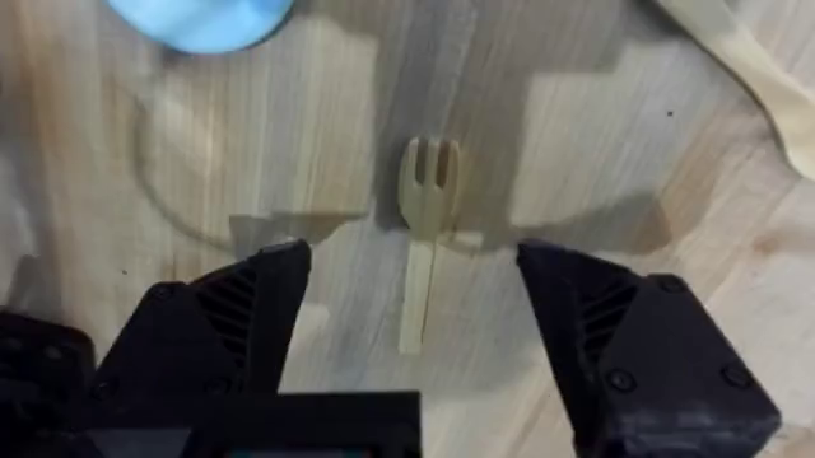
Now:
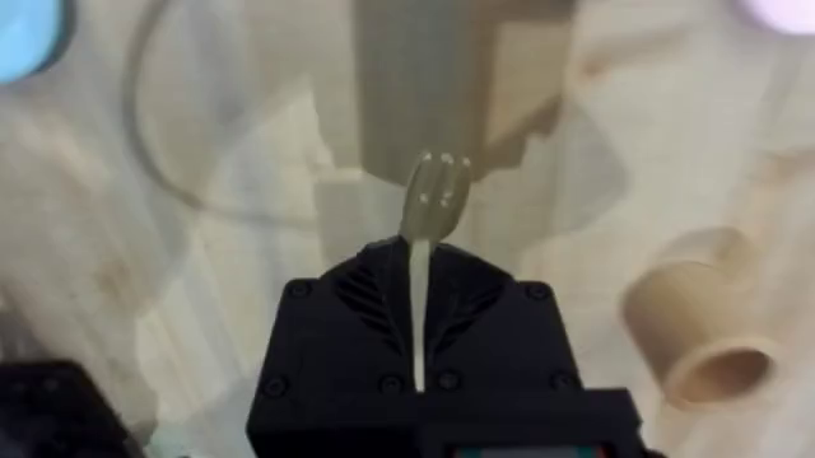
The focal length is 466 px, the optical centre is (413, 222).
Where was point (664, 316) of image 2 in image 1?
out of view
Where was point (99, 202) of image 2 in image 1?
[210, 194]
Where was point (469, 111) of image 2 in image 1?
[631, 243]
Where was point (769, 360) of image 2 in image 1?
out of view
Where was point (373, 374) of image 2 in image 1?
on the gripper
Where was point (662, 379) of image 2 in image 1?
out of view
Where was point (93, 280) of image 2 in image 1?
[156, 264]
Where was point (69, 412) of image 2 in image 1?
[56, 387]
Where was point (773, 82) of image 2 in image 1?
out of view
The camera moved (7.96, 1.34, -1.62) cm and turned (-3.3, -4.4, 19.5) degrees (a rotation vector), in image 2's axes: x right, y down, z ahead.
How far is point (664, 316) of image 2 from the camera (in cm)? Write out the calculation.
Match in image 1: out of view, so can't triangulate
Depth by eye ~ 24.2 cm
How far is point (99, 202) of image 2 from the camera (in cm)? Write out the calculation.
Match in image 1: (210, 194)
Lens distortion: small
Without the rotation = (210, 194) rotated by (3.3, 4.4, -19.5) degrees = (248, 230)
Shift in x = 248 - 99 = 149 px
Pixels from centre = 248 - 413 = -165 px
Depth = (focal length * move right - pixels from centre * move ahead) / shift = (466 * 7.96 - (-165) * (-1.62)) / 149 = (3709.36 - 267.3) / 149 = 3442.06 / 149 = 23.1 cm
